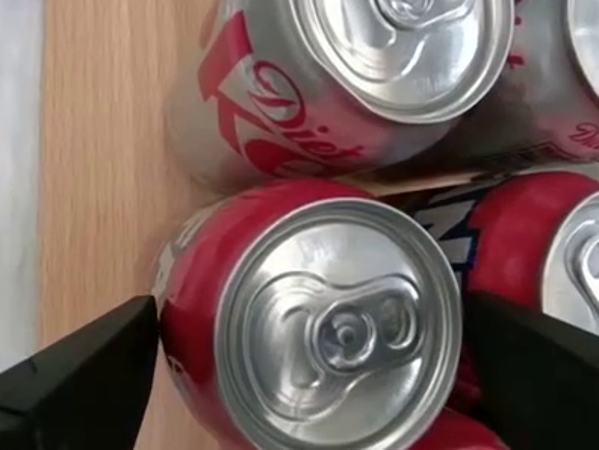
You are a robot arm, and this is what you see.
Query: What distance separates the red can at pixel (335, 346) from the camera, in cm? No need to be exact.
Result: 9 cm or so.
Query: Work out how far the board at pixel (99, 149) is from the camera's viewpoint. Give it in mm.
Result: Estimated at 199 mm.
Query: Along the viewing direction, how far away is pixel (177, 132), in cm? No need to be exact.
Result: It's 19 cm away.
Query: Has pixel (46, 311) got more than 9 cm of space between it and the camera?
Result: yes
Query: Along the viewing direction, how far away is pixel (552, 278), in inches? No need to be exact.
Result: That's 5 in.
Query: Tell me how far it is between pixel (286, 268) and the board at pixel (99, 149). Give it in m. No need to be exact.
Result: Around 0.14 m, point to point.
